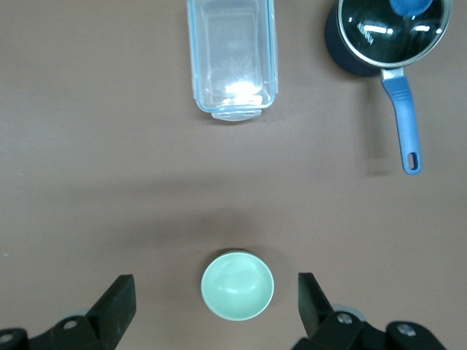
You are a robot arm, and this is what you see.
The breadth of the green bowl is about 13 cm.
